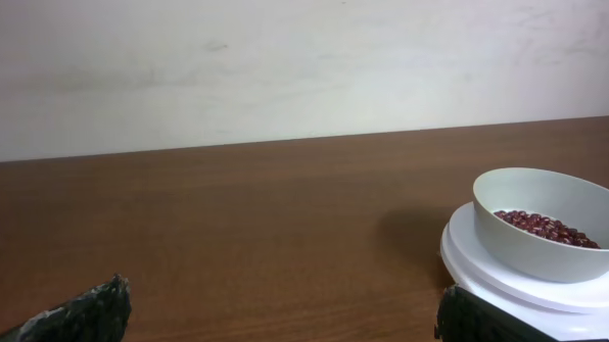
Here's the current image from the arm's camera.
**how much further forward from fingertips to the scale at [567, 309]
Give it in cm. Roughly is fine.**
11 cm.

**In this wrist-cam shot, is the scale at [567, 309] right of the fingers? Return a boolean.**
True

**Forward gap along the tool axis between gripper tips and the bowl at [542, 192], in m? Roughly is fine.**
0.21 m.

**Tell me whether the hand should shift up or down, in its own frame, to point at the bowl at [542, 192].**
Down.

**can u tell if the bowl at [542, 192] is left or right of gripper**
Right.

